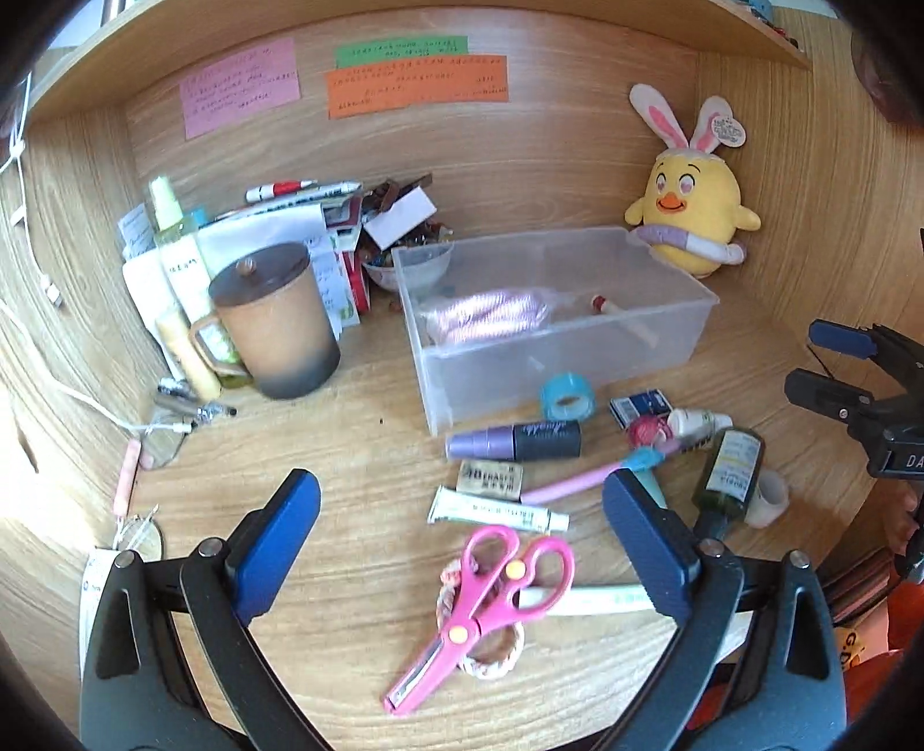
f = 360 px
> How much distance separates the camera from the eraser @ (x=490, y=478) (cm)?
21cm
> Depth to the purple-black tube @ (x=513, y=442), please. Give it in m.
0.22m
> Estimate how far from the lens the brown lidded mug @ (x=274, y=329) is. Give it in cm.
24cm
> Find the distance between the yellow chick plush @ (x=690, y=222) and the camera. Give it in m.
0.34m
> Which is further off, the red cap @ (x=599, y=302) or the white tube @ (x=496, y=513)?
the red cap
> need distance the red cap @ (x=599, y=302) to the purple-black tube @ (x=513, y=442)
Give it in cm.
20cm
